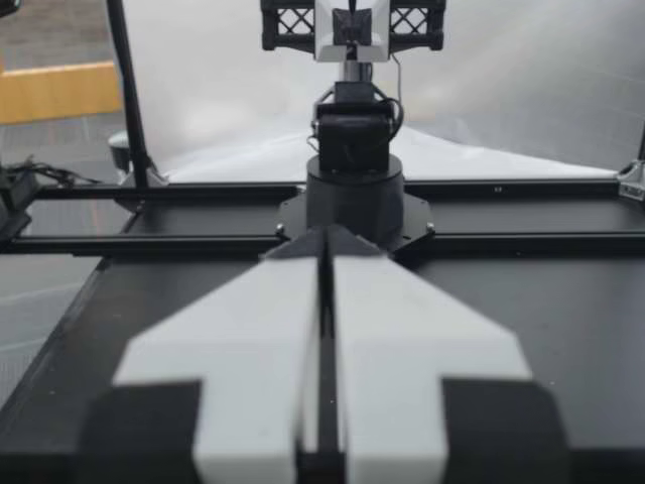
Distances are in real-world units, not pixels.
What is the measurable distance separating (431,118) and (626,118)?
0.312m

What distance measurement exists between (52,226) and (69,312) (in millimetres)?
311

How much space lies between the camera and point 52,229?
94.6cm

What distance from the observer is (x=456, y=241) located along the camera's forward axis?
2.545ft

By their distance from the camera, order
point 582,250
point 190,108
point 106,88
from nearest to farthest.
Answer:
point 582,250
point 190,108
point 106,88

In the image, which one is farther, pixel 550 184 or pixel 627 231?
pixel 550 184

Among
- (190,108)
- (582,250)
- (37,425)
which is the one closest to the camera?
(37,425)

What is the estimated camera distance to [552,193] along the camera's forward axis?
929 mm

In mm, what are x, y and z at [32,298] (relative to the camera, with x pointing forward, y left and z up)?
(758, 339, -57)

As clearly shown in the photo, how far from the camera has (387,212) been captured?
735 mm

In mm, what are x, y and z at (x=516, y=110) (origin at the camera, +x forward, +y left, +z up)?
(1082, -331, 237)

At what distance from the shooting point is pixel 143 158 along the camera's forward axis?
100.5 cm

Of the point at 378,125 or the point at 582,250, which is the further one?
the point at 582,250

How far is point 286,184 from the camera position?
952mm

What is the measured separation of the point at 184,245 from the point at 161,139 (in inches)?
13.25

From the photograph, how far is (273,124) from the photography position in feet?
3.618

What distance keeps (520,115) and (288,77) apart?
0.396 metres

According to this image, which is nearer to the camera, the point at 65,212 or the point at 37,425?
the point at 37,425

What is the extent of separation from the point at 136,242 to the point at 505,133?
0.658 meters

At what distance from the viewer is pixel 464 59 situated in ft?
3.501

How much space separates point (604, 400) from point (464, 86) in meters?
0.675

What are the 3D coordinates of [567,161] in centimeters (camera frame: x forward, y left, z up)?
(109.6, -42.4, 15.3)

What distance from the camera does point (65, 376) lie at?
0.590 meters
